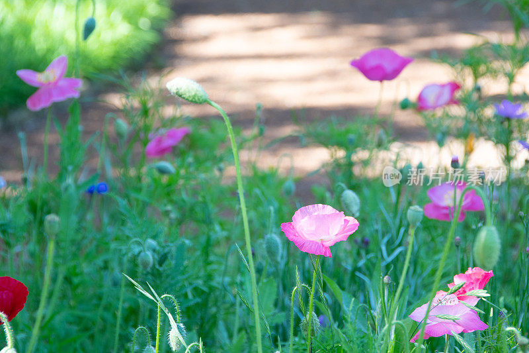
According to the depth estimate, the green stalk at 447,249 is 21 inches from the camera.
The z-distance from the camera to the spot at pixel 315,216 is 24 inches.
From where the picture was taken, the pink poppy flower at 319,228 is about 24 inches away.
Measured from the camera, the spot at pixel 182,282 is 30 inches away.
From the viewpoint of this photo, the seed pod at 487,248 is 21 inches away.
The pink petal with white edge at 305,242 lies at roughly 23 inches from the camera.
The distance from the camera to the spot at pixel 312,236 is 23 inches.
